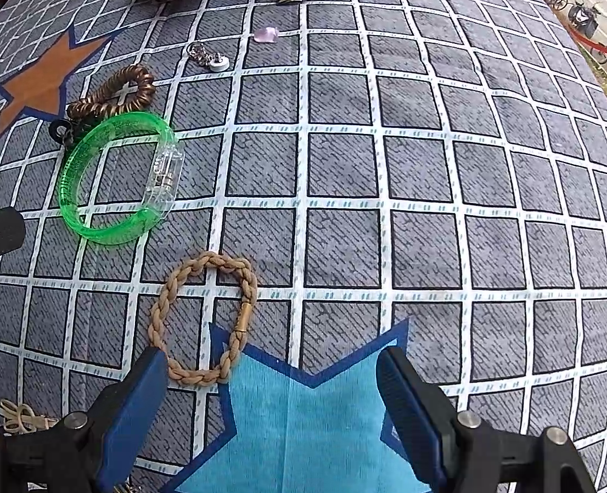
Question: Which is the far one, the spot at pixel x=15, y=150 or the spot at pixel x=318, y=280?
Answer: The spot at pixel x=15, y=150, by depth.

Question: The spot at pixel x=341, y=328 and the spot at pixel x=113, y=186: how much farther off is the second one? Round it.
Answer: The spot at pixel x=113, y=186 sits 2 cm further back.

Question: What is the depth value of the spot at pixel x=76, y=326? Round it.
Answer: About 14 cm from the camera.

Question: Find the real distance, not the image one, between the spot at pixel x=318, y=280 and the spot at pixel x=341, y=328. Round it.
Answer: Roughly 2 cm.

